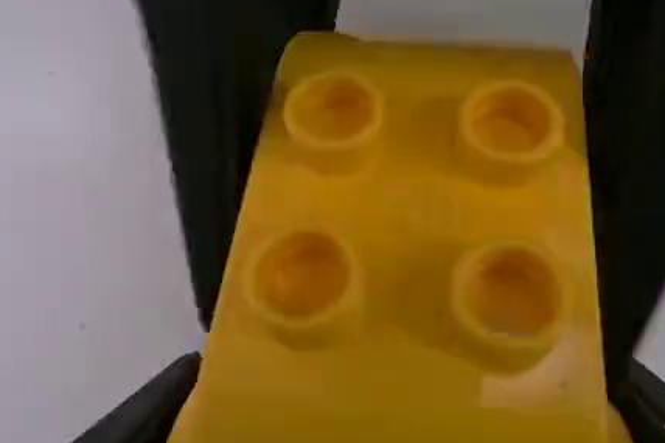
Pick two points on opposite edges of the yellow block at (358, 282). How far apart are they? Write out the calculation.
Physical size ~ 3.3 cm
Opposite edges: (222, 282), (594, 282)
Apparent size = 594 - 222 = 372 px
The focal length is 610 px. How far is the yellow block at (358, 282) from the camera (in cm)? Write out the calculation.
Depth = focal length * physical size / apparent size = 610 * 3.3 / 372 = 5.4 cm
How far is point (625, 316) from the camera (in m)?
0.066
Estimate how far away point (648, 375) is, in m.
0.075
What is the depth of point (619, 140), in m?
0.064
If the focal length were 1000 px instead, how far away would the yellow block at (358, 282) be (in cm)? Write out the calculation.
Depth = focal length * physical size / apparent size = 1000 * 3.3 / 372 = 8.9 cm
